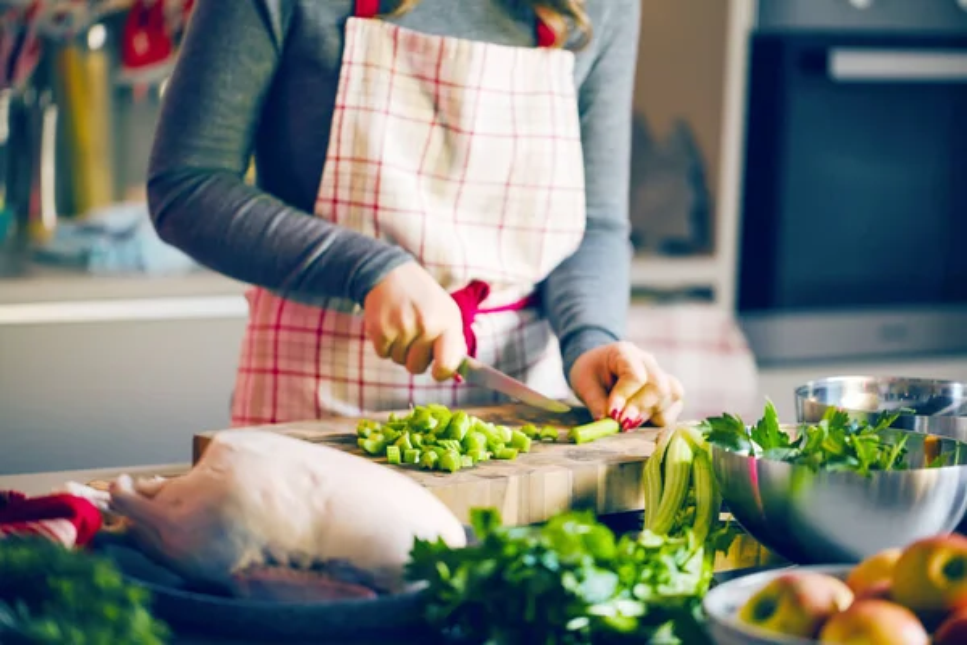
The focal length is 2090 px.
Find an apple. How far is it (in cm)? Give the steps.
Pixel: (796, 603)
Endpoints: (738, 616), (851, 592)
Apparent size = √((851 - 738)² + (616 - 592)²) = 116 px
Real size ≈ 7.5 cm
Distance = focal length · real size / apparent size = 2090 · 7.5 / 116 = 135.1 cm
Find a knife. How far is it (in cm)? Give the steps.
Pixel: (508, 386)
Endpoints: (460, 366), (568, 411)
Apparent size = √((568 - 460)² + (411 - 366)²) = 117 px
Real size ≈ 11.0 cm
Distance = focal length · real size / apparent size = 2090 · 11.0 / 117 = 196.5 cm
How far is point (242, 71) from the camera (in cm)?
198.3
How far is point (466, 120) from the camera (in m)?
2.12
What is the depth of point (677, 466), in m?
1.66
